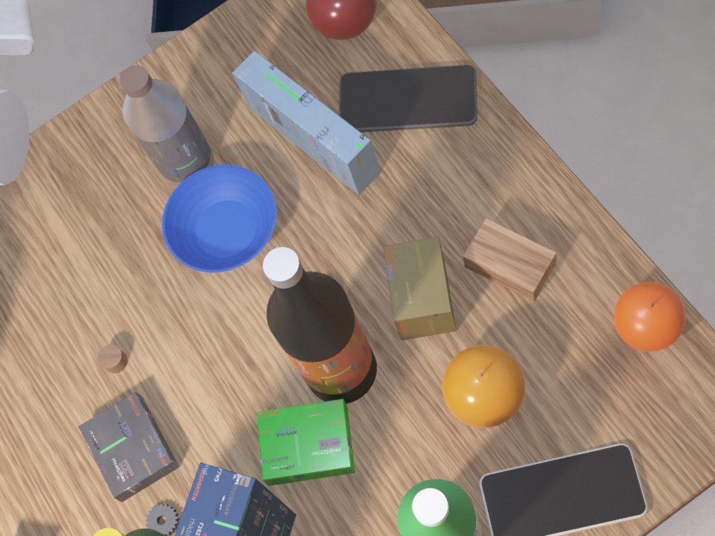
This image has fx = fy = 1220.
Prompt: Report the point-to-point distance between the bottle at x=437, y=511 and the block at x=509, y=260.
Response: Roughly 0.33 m.

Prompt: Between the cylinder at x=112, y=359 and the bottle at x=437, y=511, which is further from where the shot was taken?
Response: The cylinder is more distant.

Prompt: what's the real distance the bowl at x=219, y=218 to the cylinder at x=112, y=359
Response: ~0.19 m

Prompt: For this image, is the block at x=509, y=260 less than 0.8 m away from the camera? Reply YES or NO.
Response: NO.

